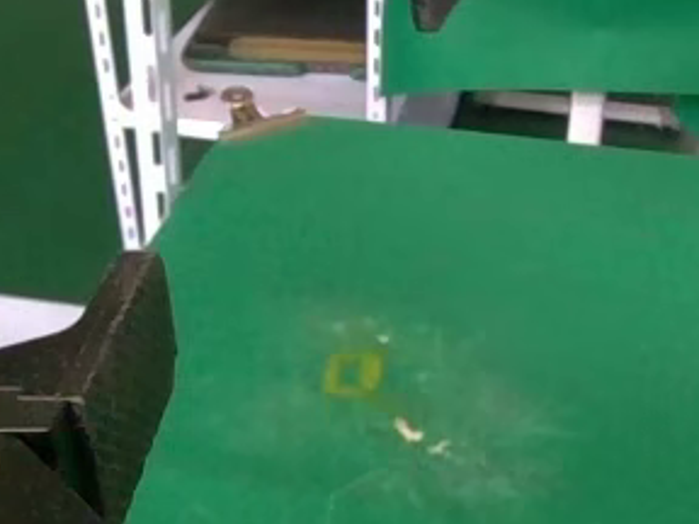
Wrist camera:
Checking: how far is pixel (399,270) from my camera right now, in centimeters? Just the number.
68.7

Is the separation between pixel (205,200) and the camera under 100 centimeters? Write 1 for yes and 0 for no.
1

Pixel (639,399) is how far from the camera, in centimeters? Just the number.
59.3

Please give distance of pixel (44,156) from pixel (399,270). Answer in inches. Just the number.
67.6

